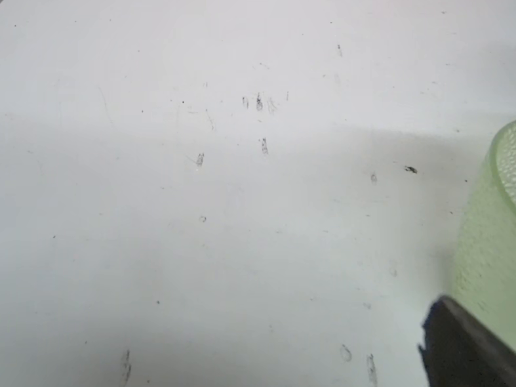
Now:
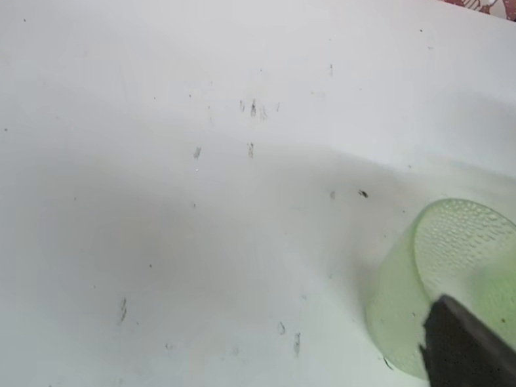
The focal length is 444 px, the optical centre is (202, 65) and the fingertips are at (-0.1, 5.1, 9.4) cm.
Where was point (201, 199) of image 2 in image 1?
[212, 210]
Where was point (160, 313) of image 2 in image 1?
[177, 362]
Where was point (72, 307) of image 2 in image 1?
[57, 374]
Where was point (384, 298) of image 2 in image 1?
[477, 275]
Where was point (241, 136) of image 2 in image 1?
[250, 134]
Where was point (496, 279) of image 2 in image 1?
out of view
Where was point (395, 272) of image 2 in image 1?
[487, 228]
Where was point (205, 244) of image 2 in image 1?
[225, 263]
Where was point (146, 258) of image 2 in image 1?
[148, 294]
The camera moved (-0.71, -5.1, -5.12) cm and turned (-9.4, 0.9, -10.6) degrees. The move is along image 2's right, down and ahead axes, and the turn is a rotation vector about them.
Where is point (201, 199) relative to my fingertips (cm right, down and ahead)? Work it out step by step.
In image 1: (212, 210)
Lens distortion: small
Corrected for the turn = (212, 210) rotated by (9.4, -0.9, 10.6) degrees = (186, 132)
Parallax in y = 132 - 199 = -67 px
Pixels from centre = 132 - 65 = 67 px
Depth = (focal length * move down - pixels from centre * move ahead) / parallax = (444 * (-5.1) - 67 * (-5.12)) / (-67) = (-2264.4 - (-343.04)) / (-67) = -1921.36 / (-67) = 28.7 cm
Right of the camera: about -0.1 cm
Down from the camera: about 8.1 cm
From the fingertips = (right, down, depth) - fingertips = (-0.1, 8.1, 28.7) - (-0.1, 5.1, 9.4) = (0.0, 3.0, 19.3) cm
Is that point where the fingertips would close? no
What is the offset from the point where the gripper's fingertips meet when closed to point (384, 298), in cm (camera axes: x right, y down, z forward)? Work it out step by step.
In image 1: (477, 275)
Lens distortion: small, but non-square pixels can throw off triangulation
Depth by eye: about 22.8 cm
Right of the camera: about 9.4 cm
Down from the camera: about 11.2 cm
From the fingertips = (right, down, depth) - fingertips = (9.4, 11.2, 22.8) - (-0.1, 5.1, 9.4) = (9.5, 6.1, 13.4) cm
Is that point where the fingertips would close? no
